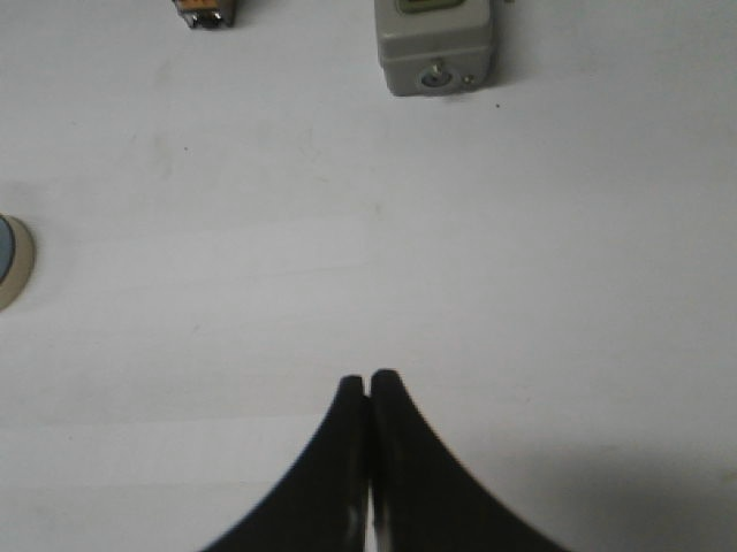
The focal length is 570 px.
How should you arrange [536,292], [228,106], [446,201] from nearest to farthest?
1. [536,292]
2. [446,201]
3. [228,106]

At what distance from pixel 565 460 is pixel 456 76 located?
20.4cm

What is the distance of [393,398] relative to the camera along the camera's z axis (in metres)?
0.100

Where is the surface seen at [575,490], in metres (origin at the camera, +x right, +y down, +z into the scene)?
(0.093, 0.101, 0.253)

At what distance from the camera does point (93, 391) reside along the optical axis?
30.1cm

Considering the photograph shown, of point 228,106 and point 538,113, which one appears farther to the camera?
point 228,106

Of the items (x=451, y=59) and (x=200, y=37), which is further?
(x=200, y=37)

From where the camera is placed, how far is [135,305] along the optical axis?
31.4cm

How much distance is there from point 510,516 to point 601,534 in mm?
216

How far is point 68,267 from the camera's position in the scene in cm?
32.9

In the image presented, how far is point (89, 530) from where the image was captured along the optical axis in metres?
0.279

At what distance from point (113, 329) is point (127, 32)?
20.2cm

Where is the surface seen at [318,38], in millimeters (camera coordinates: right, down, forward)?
(-29, -140, 356)

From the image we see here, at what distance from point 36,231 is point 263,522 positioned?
0.333 meters

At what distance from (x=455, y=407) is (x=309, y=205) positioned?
0.135m

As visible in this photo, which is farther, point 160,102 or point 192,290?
point 160,102

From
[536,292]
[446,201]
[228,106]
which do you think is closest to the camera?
[536,292]

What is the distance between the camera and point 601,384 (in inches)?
10.43

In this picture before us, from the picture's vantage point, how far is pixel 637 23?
32.5 centimetres

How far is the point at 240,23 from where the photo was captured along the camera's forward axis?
36.8cm

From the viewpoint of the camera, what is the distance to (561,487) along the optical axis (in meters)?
0.254

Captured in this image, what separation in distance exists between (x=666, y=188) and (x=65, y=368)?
330mm

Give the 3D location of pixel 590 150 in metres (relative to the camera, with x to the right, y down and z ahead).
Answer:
(0.120, -0.060, 0.305)
